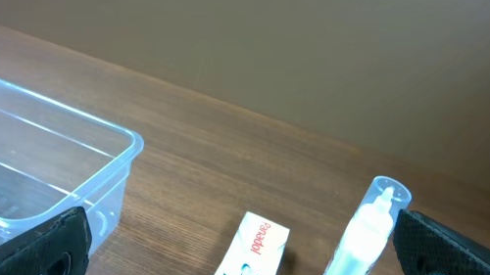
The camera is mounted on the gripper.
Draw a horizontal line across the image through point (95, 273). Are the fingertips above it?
yes
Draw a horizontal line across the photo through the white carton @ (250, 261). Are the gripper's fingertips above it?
yes
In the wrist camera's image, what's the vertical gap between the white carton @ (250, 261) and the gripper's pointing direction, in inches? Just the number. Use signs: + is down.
6.9
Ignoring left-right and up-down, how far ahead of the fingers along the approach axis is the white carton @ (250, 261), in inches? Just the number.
5.1
